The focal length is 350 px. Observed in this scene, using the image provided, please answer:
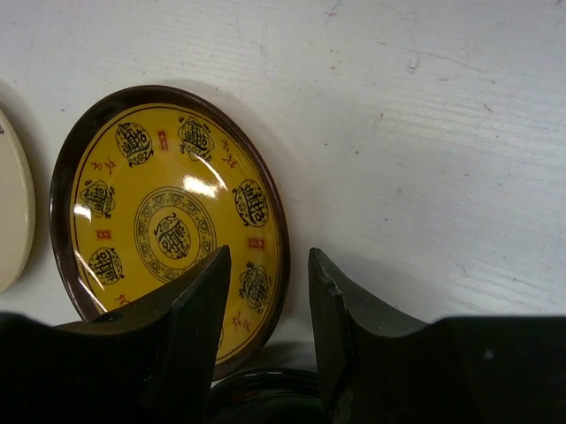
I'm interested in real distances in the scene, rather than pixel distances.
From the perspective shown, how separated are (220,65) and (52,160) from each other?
0.442ft

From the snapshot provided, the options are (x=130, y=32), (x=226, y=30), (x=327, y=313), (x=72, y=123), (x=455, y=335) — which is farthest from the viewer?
(x=72, y=123)

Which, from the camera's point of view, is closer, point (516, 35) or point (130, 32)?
point (516, 35)

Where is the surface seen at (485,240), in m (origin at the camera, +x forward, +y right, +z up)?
(0.131, 0.077, -0.009)

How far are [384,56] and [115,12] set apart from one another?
0.145 meters

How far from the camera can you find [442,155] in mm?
133

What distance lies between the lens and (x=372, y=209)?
14.6cm

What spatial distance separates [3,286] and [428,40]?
29.3 cm

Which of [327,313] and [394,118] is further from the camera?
[394,118]

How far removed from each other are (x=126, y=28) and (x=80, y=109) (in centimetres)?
5.6

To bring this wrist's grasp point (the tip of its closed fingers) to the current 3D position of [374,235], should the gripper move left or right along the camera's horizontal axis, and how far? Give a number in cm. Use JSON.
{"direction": "right", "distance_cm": 4.5}

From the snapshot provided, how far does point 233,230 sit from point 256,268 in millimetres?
21

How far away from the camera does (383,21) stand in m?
0.133

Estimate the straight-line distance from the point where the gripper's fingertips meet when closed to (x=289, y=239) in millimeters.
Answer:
17

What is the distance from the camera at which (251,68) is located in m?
0.157

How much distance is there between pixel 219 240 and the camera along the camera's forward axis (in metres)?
0.173

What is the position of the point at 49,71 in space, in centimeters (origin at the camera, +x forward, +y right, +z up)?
(20.8, -14.2, 8.9)

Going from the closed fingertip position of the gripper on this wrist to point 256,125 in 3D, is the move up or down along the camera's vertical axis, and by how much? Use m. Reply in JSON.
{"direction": "up", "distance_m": 0.059}

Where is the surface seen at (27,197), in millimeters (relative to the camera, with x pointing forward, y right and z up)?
(220, -164, 13)

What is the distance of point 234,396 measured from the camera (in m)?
0.166

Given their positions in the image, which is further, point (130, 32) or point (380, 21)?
point (130, 32)

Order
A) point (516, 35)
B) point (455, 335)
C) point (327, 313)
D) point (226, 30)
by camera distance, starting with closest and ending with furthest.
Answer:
point (455, 335), point (327, 313), point (516, 35), point (226, 30)

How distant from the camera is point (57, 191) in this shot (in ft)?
0.645

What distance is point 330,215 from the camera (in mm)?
153

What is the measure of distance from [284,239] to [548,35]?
0.384 ft

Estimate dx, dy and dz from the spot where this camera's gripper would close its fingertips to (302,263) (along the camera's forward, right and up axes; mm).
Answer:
(12, 15, -5)

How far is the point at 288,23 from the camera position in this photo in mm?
148
